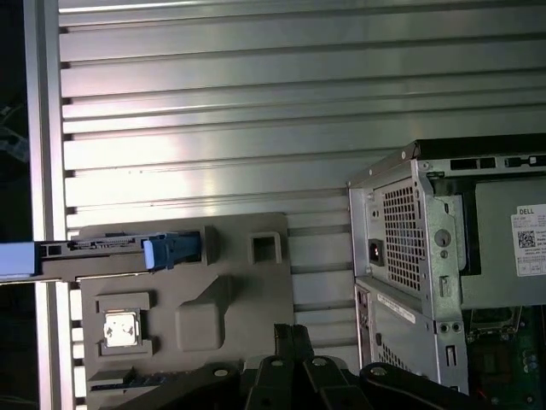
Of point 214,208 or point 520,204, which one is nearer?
point 520,204

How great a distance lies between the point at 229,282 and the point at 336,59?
0.879 feet

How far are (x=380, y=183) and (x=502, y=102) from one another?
204mm

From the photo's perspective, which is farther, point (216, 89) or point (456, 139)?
point (216, 89)

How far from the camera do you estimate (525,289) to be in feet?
0.664

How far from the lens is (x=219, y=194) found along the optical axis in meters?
0.362

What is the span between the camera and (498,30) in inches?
14.76

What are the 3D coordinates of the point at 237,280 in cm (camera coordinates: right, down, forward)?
(-3.7, 7.4, 35.3)

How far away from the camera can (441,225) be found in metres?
0.189

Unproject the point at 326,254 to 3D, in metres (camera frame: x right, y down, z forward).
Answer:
(0.057, 0.047, 0.361)

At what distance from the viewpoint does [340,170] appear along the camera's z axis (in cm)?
36.5

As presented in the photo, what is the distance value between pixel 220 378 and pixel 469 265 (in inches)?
6.18

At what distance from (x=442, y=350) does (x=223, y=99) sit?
30.7 cm

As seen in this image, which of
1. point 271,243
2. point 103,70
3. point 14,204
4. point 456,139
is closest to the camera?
point 456,139

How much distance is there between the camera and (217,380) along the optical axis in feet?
0.328

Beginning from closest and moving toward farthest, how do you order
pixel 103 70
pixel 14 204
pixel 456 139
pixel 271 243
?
pixel 456 139
pixel 271 243
pixel 103 70
pixel 14 204

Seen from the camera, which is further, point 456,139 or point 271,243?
point 271,243

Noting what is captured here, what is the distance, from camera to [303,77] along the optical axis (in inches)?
14.54

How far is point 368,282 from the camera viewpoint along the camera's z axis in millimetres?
318

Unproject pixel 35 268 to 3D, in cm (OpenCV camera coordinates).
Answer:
(-14.2, 3.5, 19.9)

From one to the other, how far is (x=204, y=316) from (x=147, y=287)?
163 millimetres

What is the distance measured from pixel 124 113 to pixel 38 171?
0.111 meters

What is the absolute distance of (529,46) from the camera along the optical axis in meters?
0.374
